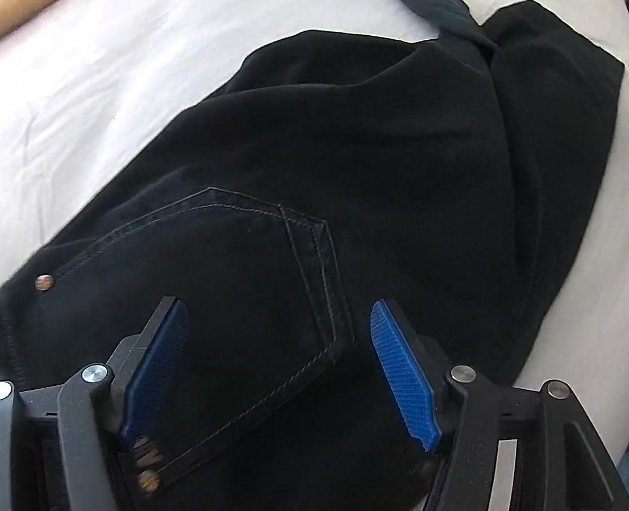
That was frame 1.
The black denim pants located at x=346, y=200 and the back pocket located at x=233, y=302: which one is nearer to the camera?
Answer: The back pocket.
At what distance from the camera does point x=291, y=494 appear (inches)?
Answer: 5.3 inches.
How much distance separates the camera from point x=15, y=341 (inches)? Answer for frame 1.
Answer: 5.4 inches.
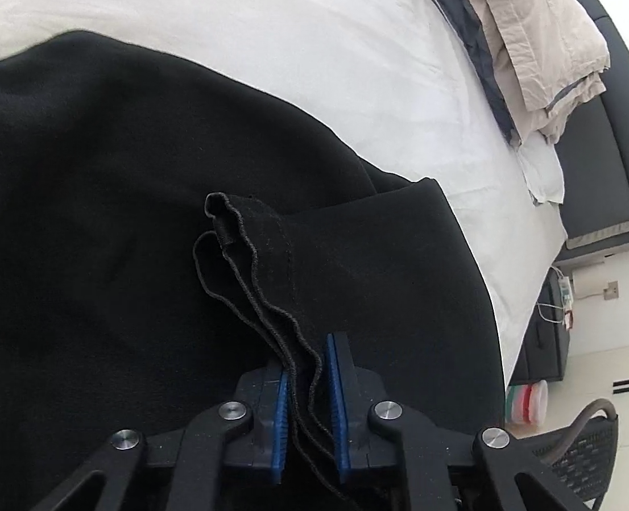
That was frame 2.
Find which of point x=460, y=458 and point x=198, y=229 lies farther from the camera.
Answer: Point x=198, y=229.
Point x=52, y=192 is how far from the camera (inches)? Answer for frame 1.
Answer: 9.5 inches.
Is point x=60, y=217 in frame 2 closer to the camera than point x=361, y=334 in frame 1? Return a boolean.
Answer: True
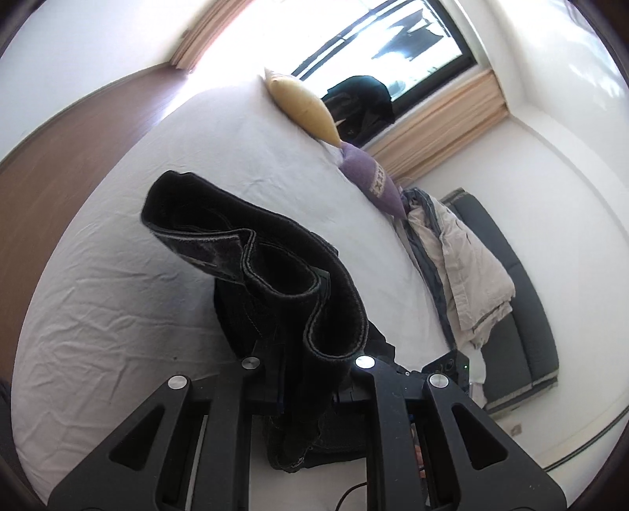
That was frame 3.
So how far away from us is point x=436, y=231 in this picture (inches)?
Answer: 44.2 inches.
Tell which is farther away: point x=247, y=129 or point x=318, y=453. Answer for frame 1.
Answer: Point x=247, y=129.
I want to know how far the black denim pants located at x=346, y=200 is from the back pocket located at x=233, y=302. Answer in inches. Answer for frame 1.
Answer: 3.2 inches.
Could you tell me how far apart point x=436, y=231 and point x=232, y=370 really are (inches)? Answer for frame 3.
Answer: 49.4 inches.
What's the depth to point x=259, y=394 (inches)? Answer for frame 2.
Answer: 3.4 inches.
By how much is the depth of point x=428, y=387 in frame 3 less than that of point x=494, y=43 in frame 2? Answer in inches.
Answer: 25.6 inches.
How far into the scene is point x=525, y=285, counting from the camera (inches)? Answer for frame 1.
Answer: 7.2 inches.
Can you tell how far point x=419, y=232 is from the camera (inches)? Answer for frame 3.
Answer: 45.1 inches.
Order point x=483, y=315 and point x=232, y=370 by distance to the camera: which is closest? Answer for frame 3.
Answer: Point x=232, y=370.
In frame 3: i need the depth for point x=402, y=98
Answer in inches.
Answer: 98.0 inches.
